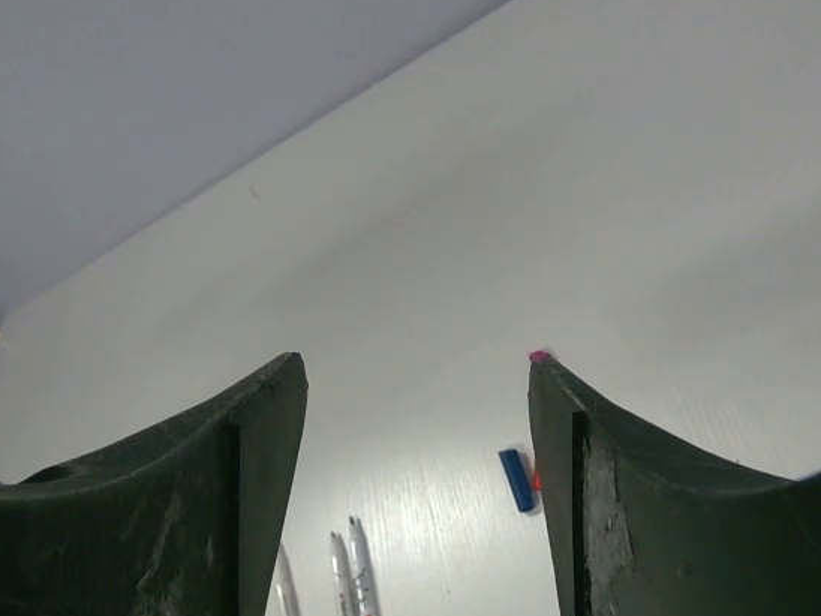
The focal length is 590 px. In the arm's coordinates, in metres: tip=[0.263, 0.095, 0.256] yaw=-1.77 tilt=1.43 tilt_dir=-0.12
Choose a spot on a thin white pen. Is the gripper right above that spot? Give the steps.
Thin white pen: pixel (340, 558)
Where the gripper would land: (646, 519)
Offset right in the picture ~ -0.212 m
Offset up in the picture ~ -0.010 m
Picture right, in the arm's axes = (cos(yaw), sin(yaw)) = (cos(-1.77), sin(-1.77)) = (-0.198, -0.980)
Picture up, in the arm's axes = (-sin(yaw), cos(yaw)) = (0.980, -0.198)
Move = offset right * picture right + offset up * picture up = -0.212 * (-0.198, -0.980) + (-0.010) * (0.980, -0.198) = (0.032, 0.210) m
Goal = tip + move = (0.263, 0.095) + (0.032, 0.210) = (0.295, 0.305) m
Length of the move = sqrt(0.032**2 + 0.210**2) = 0.212 m
Lined up (within 0.02 m)? 0.212 >= 0.02, so no
